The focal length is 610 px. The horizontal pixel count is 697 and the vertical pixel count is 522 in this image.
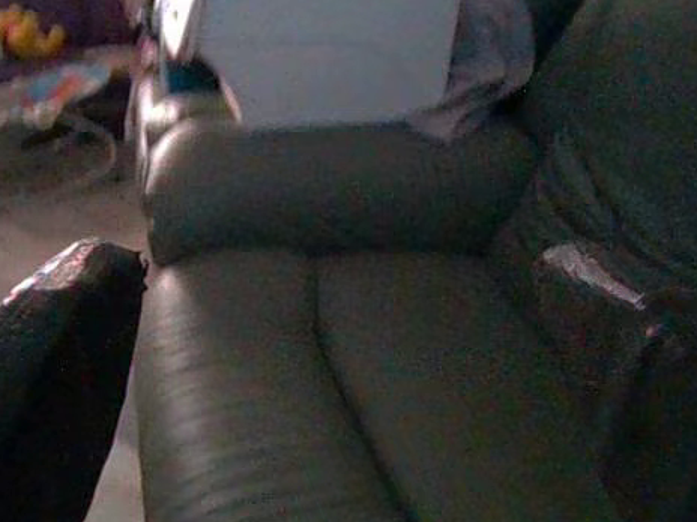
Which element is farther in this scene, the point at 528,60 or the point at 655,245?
the point at 528,60

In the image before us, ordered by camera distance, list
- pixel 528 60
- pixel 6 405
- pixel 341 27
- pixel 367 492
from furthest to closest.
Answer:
pixel 528 60
pixel 341 27
pixel 367 492
pixel 6 405

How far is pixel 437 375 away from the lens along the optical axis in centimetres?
63.6

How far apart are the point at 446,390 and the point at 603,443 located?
54.7 cm

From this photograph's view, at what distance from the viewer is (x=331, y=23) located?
2.488ft

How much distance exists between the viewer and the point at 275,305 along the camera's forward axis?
2.255ft

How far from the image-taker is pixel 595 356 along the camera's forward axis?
0.089 metres

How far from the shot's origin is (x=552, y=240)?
2.552 feet

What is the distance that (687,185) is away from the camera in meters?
0.639

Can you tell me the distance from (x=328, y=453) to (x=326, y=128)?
0.456m

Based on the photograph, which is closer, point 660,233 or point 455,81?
point 660,233

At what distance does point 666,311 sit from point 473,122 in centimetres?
83.8

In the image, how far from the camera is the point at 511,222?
0.847 m

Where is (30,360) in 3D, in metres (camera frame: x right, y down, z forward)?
(-0.034, 0.011, 0.063)

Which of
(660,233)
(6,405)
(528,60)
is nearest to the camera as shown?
(6,405)

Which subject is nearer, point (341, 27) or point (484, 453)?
point (484, 453)

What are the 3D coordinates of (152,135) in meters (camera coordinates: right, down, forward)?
(-0.325, -0.209, 0.990)

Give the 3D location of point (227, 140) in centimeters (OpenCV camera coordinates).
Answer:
(-15.7, -15.8, 78.4)

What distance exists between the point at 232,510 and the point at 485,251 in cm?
52.9

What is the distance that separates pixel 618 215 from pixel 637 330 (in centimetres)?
68.0

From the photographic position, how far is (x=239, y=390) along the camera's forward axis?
1.897ft

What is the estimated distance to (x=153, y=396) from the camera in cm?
60.5

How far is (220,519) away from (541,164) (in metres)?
0.616
